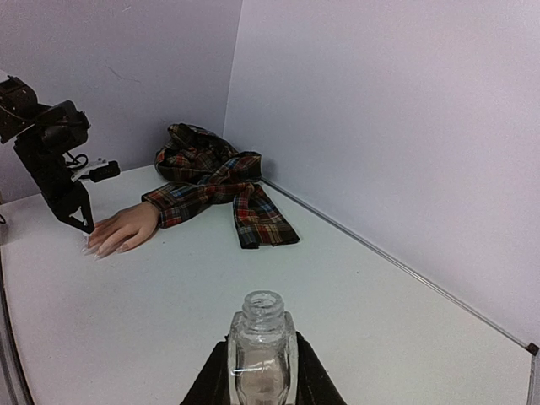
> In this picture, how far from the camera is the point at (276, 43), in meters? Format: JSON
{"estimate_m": 0.743}
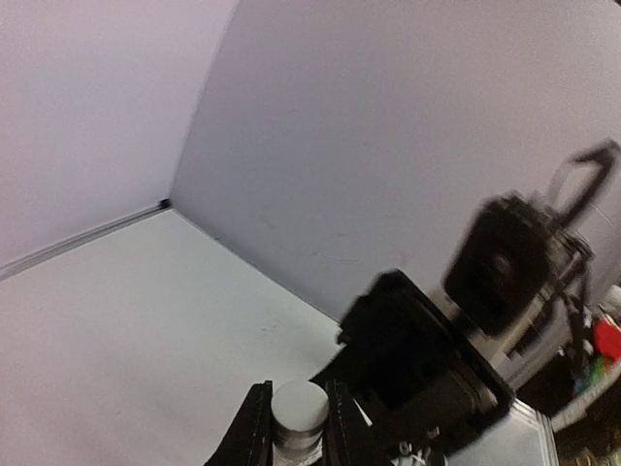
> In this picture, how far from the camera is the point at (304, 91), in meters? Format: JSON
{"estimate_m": 0.670}
